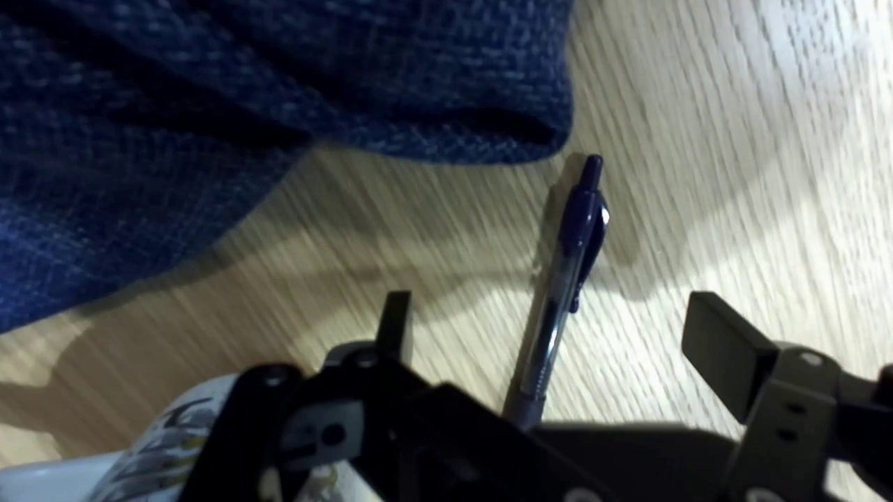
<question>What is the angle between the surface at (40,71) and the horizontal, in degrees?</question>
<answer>26</answer>
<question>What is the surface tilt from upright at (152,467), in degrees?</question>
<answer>3</answer>
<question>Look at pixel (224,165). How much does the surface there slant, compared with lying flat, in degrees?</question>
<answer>47</answer>
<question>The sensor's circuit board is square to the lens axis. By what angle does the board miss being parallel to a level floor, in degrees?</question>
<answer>21</answer>
